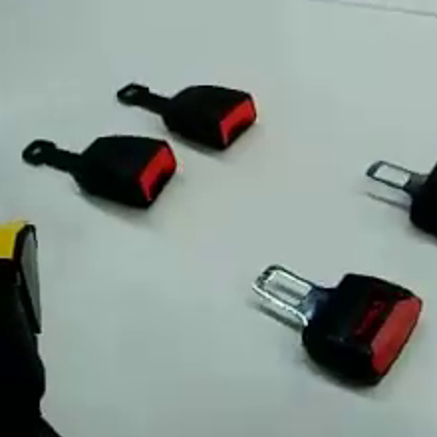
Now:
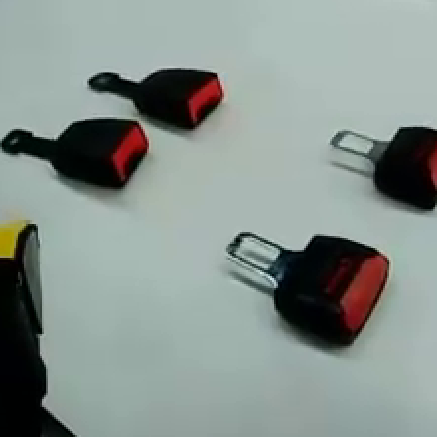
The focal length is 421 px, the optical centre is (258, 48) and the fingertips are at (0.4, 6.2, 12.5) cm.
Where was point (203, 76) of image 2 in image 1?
[236, 95]
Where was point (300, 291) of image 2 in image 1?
[331, 331]
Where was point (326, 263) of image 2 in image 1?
[358, 303]
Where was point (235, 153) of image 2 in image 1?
[266, 178]
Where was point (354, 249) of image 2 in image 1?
[387, 289]
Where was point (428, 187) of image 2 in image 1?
out of view
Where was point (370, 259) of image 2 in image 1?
[403, 300]
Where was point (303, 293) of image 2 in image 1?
[333, 334]
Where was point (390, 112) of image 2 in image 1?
[428, 142]
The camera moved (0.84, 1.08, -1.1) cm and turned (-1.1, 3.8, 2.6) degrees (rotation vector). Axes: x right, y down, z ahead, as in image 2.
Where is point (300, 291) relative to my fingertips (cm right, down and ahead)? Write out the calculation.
In image 1: (331, 331)
Lens distortion: too large to triangulate
Depth ≈ 18.3 cm
Right of the camera ≈ 2.1 cm
Down from the camera ≈ 12.1 cm
From the fingertips = (right, down, depth) - fingertips = (2.1, 12.1, 18.3) - (0.4, 6.2, 12.5) = (1.7, 5.9, 5.8) cm
Between the fingers? no
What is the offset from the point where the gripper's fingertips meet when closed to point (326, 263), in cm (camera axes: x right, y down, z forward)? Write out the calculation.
In image 1: (358, 303)
Lens distortion: too large to triangulate
Depth ≈ 19.3 cm
Right of the camera ≈ 3.5 cm
Down from the camera ≈ 11.0 cm
From the fingertips = (right, down, depth) - fingertips = (3.5, 11.0, 19.3) - (0.4, 6.2, 12.5) = (3.1, 4.8, 6.8) cm
Between the fingers? no
